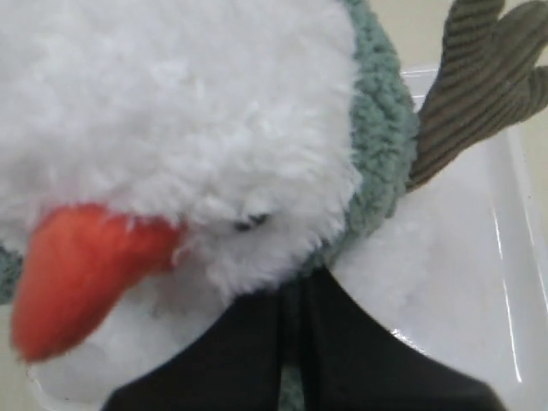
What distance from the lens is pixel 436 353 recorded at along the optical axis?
0.665ft

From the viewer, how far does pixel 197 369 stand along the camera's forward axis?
0.06 m

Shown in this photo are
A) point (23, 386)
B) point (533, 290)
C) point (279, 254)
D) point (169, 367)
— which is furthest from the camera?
point (23, 386)

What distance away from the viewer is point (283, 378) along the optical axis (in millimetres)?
105

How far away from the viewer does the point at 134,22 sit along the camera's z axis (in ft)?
0.25

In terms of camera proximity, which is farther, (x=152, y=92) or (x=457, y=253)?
(x=457, y=253)

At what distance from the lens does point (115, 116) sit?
0.245 feet

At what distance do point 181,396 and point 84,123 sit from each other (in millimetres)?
48

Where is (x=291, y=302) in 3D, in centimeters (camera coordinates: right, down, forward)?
(0.4, 2.7, 10.1)

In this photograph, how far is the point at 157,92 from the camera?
76 mm

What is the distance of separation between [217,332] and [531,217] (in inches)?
7.98

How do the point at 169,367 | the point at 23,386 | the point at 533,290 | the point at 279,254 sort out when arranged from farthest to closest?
the point at 23,386
the point at 533,290
the point at 279,254
the point at 169,367

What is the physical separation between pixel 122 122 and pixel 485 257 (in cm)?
20.1

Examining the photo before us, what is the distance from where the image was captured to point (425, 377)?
58 mm

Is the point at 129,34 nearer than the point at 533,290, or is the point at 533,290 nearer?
the point at 129,34

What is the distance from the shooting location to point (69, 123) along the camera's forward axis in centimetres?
7.4

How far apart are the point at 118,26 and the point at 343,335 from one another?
67 millimetres

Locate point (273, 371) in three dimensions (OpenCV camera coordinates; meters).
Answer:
(0.000, 0.027, 0.064)

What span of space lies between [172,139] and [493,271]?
0.633 ft

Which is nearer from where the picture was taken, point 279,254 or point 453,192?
point 279,254

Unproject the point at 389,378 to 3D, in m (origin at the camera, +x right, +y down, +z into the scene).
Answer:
(0.016, 0.026, 0.058)

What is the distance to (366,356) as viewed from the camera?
0.07m
